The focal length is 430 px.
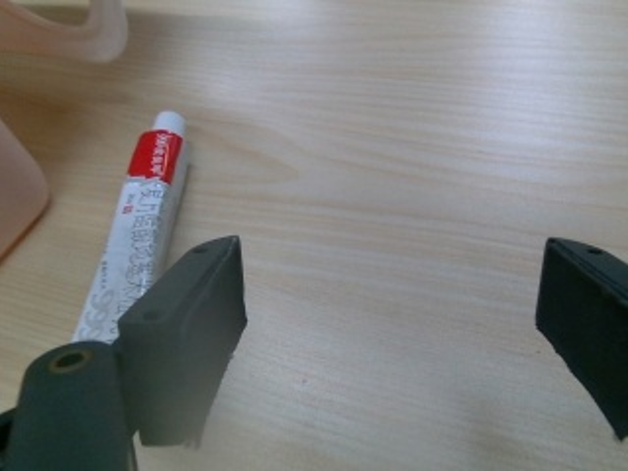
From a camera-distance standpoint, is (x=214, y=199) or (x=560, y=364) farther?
(x=214, y=199)

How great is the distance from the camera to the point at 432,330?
5.68 inches

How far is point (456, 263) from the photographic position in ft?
0.52

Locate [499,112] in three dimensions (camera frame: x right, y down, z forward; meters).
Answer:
(0.093, -0.061, 0.205)

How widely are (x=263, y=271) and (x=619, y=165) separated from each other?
159 mm

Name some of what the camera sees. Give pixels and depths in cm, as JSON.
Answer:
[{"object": "tube", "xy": [138, 230], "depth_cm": 16.5}]

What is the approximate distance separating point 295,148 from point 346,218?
52 mm

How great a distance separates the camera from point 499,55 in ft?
0.76

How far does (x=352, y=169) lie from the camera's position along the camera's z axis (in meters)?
0.20

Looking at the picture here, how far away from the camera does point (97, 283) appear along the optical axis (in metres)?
0.16

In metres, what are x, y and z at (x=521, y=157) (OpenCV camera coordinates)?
(0.094, -0.035, 0.185)

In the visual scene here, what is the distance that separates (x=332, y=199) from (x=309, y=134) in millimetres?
46

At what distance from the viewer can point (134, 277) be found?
0.507ft

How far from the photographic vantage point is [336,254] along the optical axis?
16.9 cm

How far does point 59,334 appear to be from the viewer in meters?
0.16

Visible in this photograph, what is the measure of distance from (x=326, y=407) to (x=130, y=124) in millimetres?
183

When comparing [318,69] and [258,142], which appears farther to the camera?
[318,69]

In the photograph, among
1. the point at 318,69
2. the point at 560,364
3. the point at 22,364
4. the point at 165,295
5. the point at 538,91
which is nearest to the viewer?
the point at 165,295
